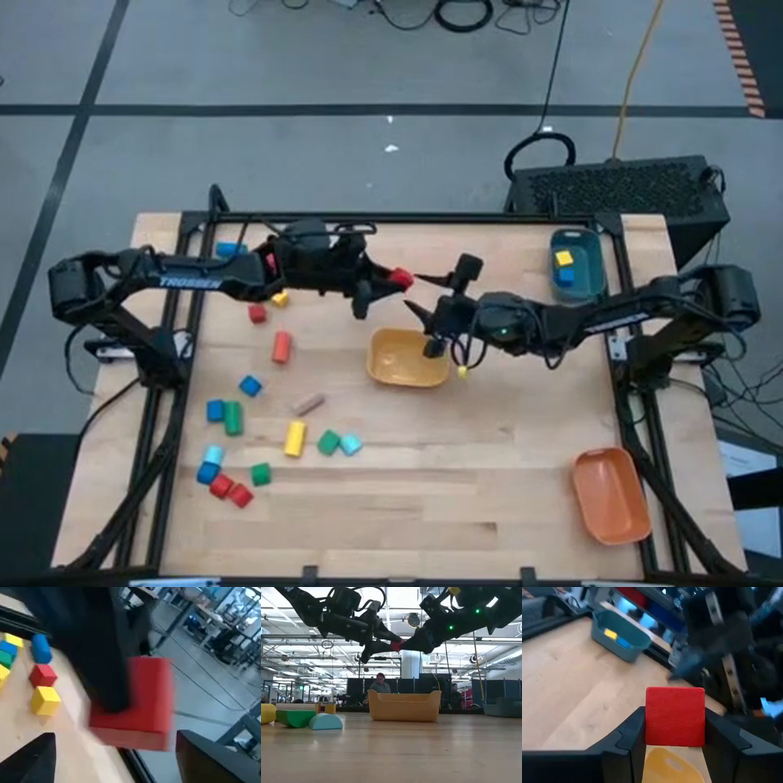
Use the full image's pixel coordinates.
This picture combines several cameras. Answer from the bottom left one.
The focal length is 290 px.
How far away does the red block at pixel x=141, y=703 sit from the point where this was shot?
=> 110 millimeters
How far is pixel x=213, y=639 from the red block at pixel x=141, y=703?
=> 5501 millimeters
Pixel x=51, y=673 or pixel x=197, y=741: which one is farther away from the camera?
=> Pixel x=51, y=673
From where this photo was taken, how far away is pixel x=40, y=745?
=> 88 millimeters
What's nearer the camera in this picture, pixel x=254, y=589 or pixel x=146, y=711?
=> Pixel x=146, y=711
What's the distance to pixel x=184, y=661 from the camera position?
=> 4726 millimeters
Measure how far pixel x=40, y=745 and pixel x=146, y=711 are from each other.
=> 40 millimeters
How far into the scene is pixel x=213, y=639, counting from the camera?
=> 5371 millimeters
